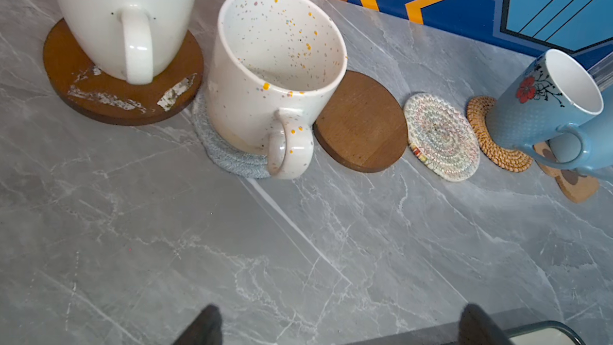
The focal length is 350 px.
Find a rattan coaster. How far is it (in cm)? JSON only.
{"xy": [442, 137], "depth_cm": 39.9}
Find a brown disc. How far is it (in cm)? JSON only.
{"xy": [360, 126], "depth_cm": 34.6}
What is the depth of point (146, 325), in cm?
20.9
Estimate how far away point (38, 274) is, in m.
0.200
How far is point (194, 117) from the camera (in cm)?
28.2
